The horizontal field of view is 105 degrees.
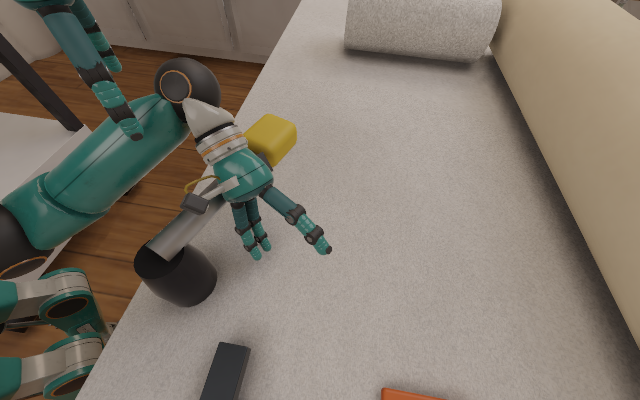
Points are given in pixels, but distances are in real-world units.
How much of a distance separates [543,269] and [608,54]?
422 mm

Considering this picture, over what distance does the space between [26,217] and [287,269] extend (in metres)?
0.331

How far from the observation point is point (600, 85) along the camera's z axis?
449 millimetres

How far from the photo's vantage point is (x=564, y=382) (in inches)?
13.82

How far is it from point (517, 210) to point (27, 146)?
1.669 m

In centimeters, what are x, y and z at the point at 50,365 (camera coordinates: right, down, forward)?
(-59.1, 36.3, 54.6)

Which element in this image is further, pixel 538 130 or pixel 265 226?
pixel 538 130

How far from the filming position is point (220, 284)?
40.8cm

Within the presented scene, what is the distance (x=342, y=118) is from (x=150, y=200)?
1.237 meters

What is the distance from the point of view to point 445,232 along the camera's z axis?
48.1cm

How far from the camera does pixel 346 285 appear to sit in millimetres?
415

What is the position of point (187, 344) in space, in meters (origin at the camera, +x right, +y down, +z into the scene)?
(-0.191, 0.208, 0.358)

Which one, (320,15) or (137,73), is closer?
(320,15)

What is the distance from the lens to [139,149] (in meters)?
0.289

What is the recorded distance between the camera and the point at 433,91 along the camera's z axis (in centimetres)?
75.9

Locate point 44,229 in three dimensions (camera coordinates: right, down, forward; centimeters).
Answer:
(-32.7, 3.5, 29.5)

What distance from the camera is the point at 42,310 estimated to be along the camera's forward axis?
627 mm

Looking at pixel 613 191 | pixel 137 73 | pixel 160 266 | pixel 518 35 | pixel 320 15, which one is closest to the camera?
pixel 160 266

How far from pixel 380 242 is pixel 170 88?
1.280 feet

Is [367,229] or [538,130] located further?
[538,130]

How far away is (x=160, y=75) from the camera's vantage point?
27.0 centimetres

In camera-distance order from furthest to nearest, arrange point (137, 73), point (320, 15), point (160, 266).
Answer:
point (137, 73) > point (320, 15) > point (160, 266)

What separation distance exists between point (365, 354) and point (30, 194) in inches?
18.36
